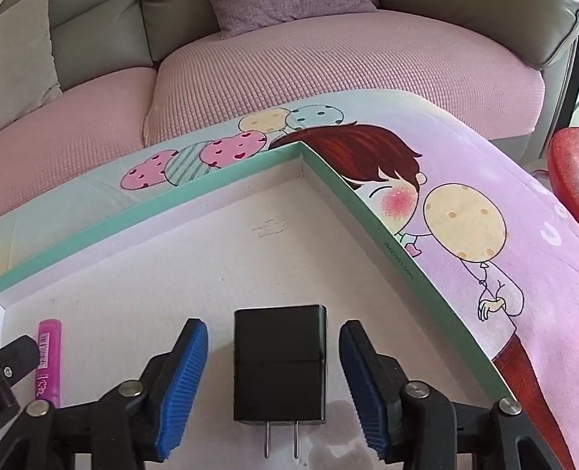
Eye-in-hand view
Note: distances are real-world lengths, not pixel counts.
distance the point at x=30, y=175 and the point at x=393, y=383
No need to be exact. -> roughly 53 cm
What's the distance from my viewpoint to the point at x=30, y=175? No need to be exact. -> roughly 37 cm
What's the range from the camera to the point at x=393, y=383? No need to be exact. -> roughly 8 cm
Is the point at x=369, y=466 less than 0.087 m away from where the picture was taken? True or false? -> false
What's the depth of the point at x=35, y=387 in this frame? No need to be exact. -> roughly 14 cm
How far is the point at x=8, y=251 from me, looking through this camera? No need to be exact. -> roughly 25 cm
